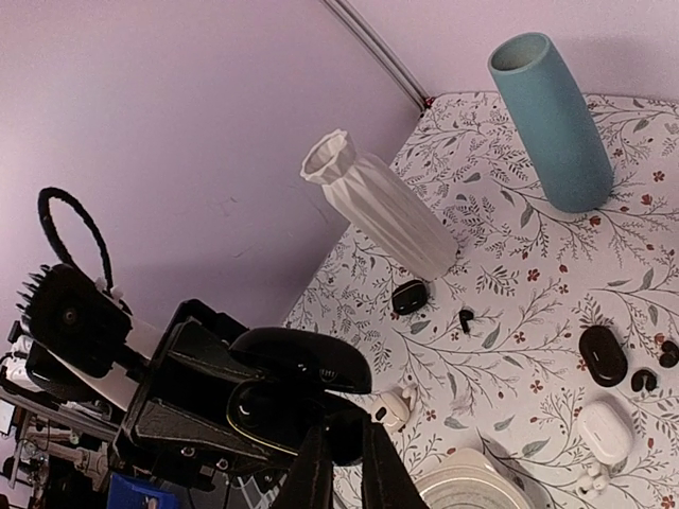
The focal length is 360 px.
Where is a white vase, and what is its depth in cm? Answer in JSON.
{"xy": [362, 188], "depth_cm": 38.3}
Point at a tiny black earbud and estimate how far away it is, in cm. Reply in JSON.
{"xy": [644, 379], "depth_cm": 24.4}
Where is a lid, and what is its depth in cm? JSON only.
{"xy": [468, 483], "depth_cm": 31.0}
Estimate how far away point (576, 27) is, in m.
0.359
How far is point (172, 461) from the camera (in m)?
0.155
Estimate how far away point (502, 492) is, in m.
0.279
